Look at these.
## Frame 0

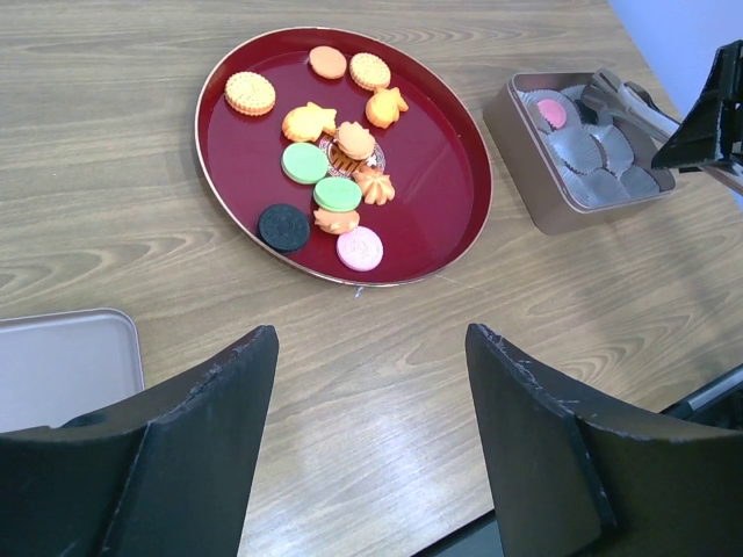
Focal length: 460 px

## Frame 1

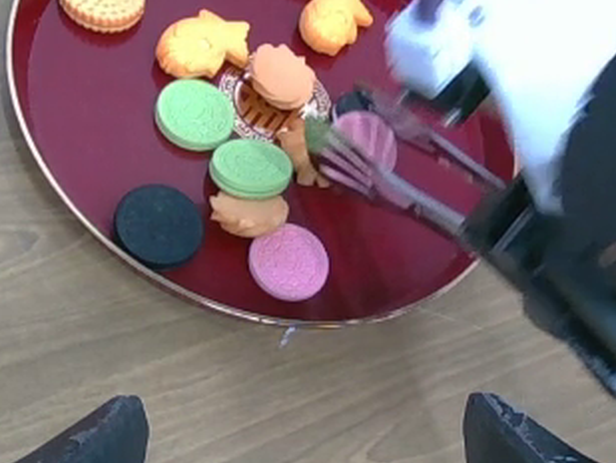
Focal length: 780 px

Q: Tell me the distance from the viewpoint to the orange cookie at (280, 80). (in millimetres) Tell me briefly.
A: The camera is 446 mm from the orange cookie at (280, 80).
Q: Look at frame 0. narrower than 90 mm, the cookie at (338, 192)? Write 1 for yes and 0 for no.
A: 1
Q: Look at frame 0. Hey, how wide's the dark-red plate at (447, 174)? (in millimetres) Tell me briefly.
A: Approximately 293 mm.
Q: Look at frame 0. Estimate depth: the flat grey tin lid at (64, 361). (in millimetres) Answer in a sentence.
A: The camera is 311 mm from the flat grey tin lid at (64, 361).
